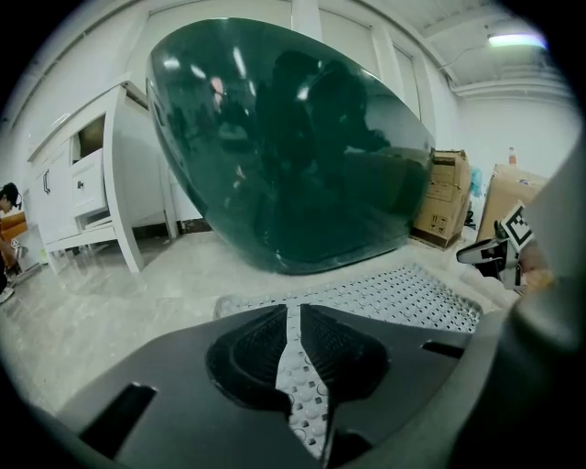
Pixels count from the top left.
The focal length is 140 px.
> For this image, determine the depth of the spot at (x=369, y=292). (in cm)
32.3 cm
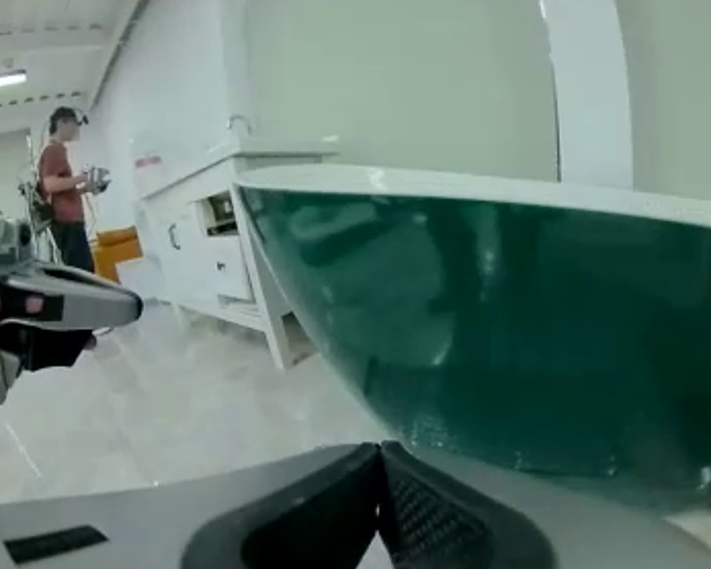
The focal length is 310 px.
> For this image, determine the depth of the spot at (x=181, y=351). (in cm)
141.0 cm
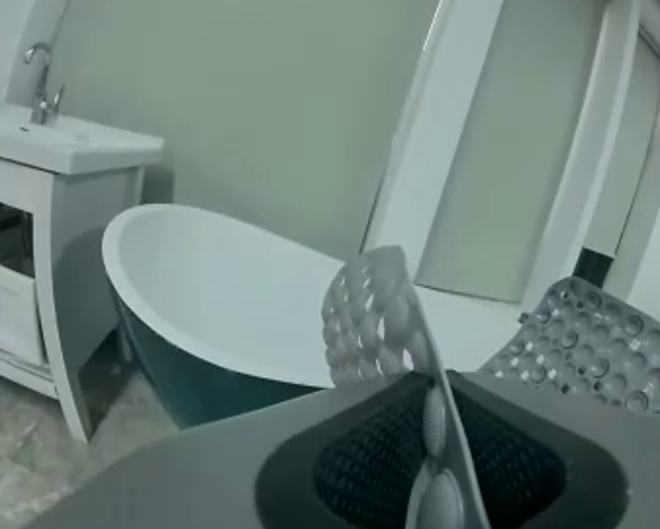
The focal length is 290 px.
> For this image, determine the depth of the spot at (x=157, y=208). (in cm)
75.4 cm
